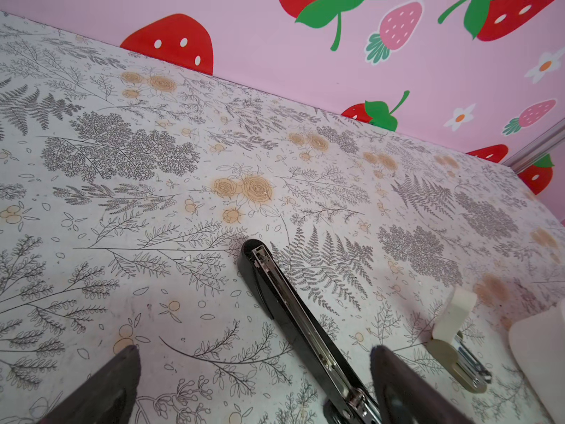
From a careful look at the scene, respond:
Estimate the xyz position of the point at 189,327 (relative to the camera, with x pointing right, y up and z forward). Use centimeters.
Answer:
(-7.6, -8.7, 18.2)

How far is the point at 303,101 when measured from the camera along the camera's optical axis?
0.517 m

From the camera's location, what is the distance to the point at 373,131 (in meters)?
0.531

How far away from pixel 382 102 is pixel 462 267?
35.3 centimetres

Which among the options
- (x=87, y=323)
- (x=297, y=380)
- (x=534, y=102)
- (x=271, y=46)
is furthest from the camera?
(x=534, y=102)

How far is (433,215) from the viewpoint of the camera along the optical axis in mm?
422

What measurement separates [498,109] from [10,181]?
877 millimetres

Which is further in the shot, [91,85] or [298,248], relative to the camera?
[91,85]

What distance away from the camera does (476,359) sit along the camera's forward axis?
254 millimetres

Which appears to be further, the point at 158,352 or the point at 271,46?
the point at 271,46

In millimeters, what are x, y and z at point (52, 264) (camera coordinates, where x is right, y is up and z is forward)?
(-182, -39, 167)

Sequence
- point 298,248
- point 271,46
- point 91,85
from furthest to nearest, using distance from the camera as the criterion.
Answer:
point 271,46 > point 91,85 > point 298,248

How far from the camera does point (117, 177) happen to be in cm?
23.3

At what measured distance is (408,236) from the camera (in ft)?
1.193

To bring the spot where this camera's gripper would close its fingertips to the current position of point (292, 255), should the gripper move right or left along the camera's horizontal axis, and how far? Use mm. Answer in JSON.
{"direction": "right", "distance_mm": 20}

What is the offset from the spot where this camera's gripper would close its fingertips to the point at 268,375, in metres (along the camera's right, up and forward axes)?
(-0.001, -0.069, 0.095)

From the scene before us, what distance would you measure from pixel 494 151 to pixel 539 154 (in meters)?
0.103

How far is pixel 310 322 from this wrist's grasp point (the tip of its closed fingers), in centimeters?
11.6

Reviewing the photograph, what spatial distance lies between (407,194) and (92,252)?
1.477 ft

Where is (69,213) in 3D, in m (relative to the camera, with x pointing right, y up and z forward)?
(-0.191, -0.001, 0.193)

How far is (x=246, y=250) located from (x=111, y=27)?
1.416ft

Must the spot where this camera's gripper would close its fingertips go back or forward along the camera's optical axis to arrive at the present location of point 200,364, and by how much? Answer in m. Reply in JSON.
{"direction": "forward", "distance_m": 0.080}

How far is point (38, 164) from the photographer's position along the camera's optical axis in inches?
8.17

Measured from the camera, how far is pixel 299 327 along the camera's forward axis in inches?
7.54

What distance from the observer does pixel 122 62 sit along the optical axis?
1.132 feet

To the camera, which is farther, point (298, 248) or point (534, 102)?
point (534, 102)

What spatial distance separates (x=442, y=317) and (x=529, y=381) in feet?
0.524
